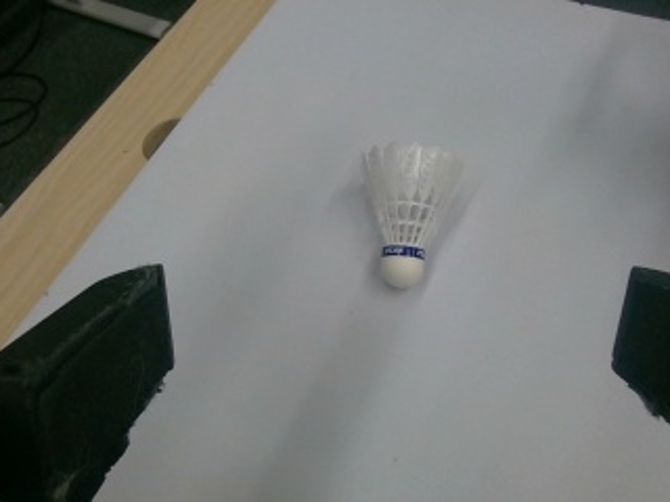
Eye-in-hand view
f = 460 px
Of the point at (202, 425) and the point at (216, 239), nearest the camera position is the point at (202, 425).
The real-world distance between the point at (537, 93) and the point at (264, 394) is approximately 0.29 m.
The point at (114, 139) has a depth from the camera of 0.39 m.
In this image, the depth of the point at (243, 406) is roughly 0.26 m.
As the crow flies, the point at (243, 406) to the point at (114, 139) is 0.26 m.
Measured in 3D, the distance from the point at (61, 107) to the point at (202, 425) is 1.45 m.
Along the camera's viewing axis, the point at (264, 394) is 0.26 m out.
